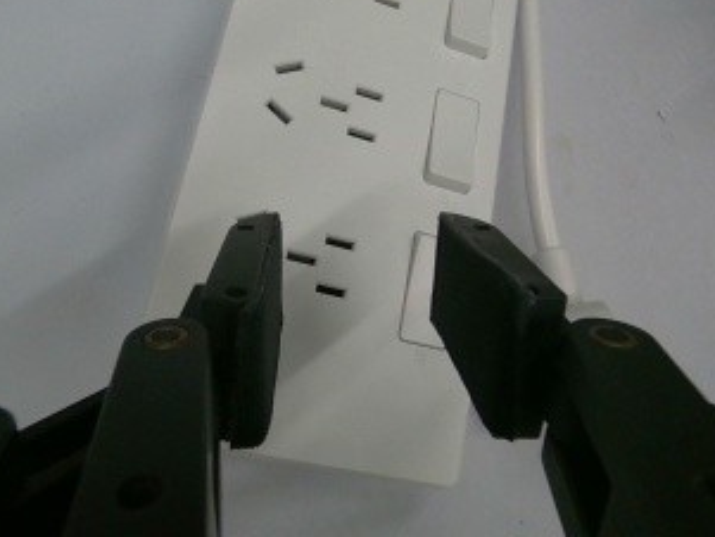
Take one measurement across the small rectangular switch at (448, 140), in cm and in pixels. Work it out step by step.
Real size ≈ 1.3 cm
Edges: (431, 138), (474, 145)
Apparent size = √((474 − 431)² + (145 − 138)²) = 44 px
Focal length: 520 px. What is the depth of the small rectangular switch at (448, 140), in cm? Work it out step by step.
Depth = focal length × real size / apparent size = 520 × 1.3 / 44 = 15.4 cm
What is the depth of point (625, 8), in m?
0.202
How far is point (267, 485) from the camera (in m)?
0.142
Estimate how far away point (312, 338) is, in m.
0.129
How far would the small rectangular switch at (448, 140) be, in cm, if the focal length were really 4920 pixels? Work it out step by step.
Depth = focal length × real size / apparent size = 4920 × 1.3 / 44 = 145.4 cm
